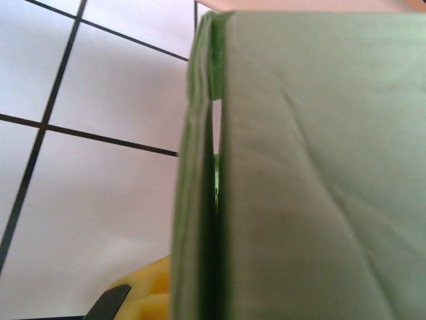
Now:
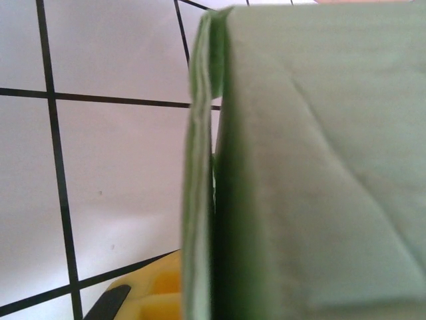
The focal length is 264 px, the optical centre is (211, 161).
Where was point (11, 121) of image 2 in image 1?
[173, 173]
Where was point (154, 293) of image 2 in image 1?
on the gripper
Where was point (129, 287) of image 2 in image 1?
on the gripper
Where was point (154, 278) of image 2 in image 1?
on the gripper
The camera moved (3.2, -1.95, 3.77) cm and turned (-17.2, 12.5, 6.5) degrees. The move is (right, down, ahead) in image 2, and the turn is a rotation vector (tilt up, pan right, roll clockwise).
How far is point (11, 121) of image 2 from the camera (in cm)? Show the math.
Match in image 1: (173, 173)
Lens distortion: small
Corrected for the turn = (173, 173) rotated by (17.2, -12.5, -6.5) degrees = (106, 99)
Disparity in x = 106 − 11 = 95 px
Pixels from centre = 106 − 211 = -105 px
Depth = (focal length × move right − pixels from centre × move ahead) ÷ disparity = (264 × 3.2 − (-105) × 3.77) ÷ 95 = (844.8 − (-395.85)) ÷ 95 = 1240.65 ÷ 95 = 13.1 cm
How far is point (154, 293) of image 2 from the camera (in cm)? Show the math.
Match in image 1: it moves with the camera, so can't triangulate
Estimated depth ≈ 6.4 cm
